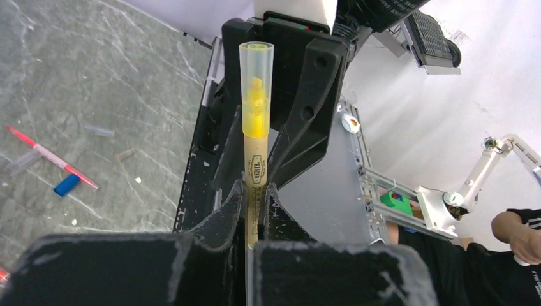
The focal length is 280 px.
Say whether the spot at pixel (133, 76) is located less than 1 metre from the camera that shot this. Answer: Yes
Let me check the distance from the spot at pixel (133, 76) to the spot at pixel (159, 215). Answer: 0.292 metres
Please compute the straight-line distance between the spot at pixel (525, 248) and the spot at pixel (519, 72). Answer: 0.764 metres
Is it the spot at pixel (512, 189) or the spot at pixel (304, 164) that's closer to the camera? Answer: The spot at pixel (304, 164)
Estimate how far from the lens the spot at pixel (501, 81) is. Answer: 1.193 metres
